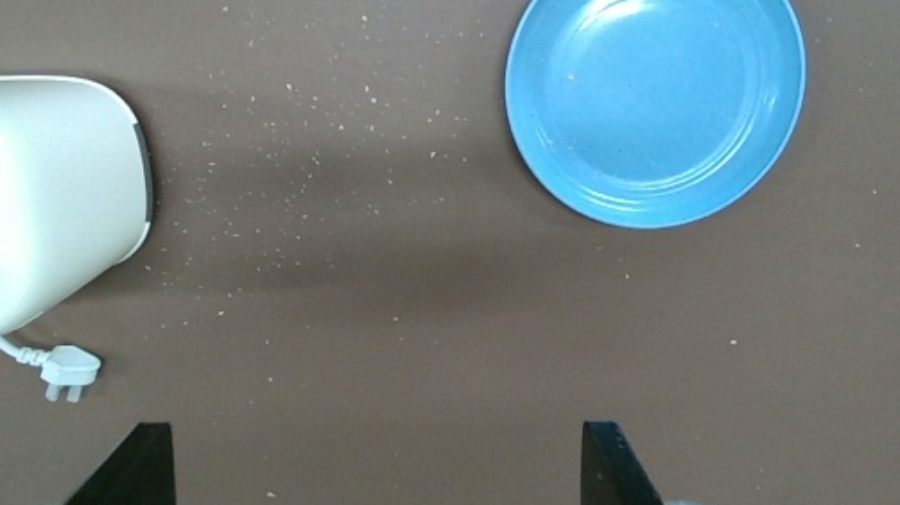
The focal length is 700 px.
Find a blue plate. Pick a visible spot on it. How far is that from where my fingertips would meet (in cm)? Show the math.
Where the fingertips would meet: pixel (380, 438), depth ≈ 16.4 cm
Blue plate: pixel (655, 70), depth ≈ 47.6 cm
Forward = object depth − fingertip depth = 47.6 − 16.4 = 31.2 cm
Right of the fingertips ≈ 16.9 cm
Down from the fingertips ≈ -13.4 cm
Distance = √(forward² + right² + down²) = √(31.2² + 16.9² + (-13.4)²) = 37.9 cm
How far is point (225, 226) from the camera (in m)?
0.506
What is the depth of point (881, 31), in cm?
47.8
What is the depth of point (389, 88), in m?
0.485
